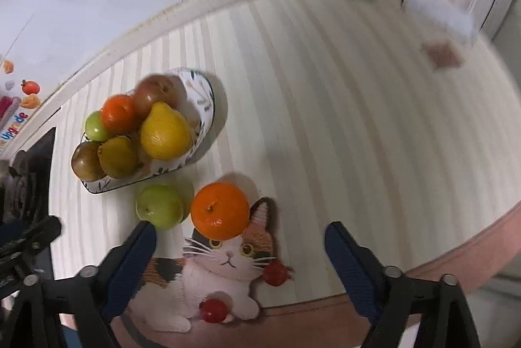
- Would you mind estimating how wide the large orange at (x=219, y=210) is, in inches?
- 2.4 in
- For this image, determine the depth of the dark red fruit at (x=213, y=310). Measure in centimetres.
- 21.8 cm
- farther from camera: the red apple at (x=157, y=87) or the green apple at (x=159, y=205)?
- the red apple
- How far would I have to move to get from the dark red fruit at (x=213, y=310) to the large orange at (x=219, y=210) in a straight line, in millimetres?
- 119 mm
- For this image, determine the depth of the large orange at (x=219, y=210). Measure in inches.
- 8.6 in
